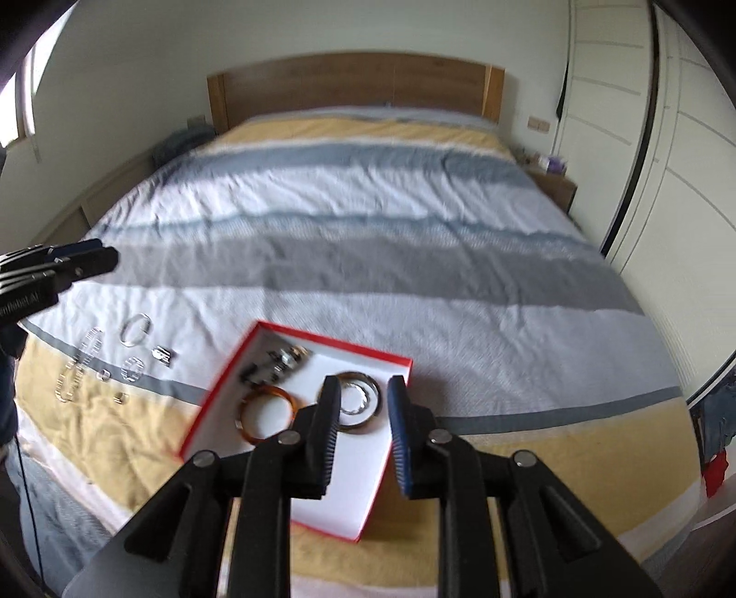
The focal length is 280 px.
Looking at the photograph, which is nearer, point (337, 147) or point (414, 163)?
point (414, 163)

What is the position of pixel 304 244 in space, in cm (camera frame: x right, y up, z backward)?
(-11.2, 12.2, -51.0)

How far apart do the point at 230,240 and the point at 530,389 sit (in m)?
0.593

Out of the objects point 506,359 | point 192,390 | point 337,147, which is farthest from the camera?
point 337,147

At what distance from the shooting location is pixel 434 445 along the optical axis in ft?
0.240

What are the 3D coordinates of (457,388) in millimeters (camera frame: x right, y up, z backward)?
(110, -93, -312)

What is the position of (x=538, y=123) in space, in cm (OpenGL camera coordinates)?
(115.5, 123.4, -129.2)

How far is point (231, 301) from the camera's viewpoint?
408mm

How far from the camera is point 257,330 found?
1.133 feet

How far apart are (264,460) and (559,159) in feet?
6.648

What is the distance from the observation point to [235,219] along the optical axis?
23.32 inches

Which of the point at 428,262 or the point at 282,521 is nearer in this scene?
the point at 282,521

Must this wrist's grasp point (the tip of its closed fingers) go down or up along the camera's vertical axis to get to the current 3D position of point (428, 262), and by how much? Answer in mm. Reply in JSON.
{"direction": "up", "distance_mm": 116}

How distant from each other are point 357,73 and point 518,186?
1155 mm

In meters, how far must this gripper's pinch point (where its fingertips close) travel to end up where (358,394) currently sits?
0.196

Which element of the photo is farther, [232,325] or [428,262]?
[428,262]

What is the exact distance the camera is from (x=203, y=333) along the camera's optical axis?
0.366 meters

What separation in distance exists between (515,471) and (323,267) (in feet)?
1.423

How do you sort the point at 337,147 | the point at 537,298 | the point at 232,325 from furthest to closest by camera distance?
the point at 337,147, the point at 537,298, the point at 232,325

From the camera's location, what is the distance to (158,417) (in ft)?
0.881

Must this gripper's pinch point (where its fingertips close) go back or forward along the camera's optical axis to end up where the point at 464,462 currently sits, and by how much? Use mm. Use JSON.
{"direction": "back", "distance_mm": 65}

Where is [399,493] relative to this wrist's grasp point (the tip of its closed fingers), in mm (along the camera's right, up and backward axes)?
(33, -145, -106)

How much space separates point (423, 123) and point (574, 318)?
119.2 cm

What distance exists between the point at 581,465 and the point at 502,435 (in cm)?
12.5

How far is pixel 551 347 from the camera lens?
0.345 metres

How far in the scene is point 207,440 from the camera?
0.258m

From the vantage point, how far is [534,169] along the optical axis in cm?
129.7
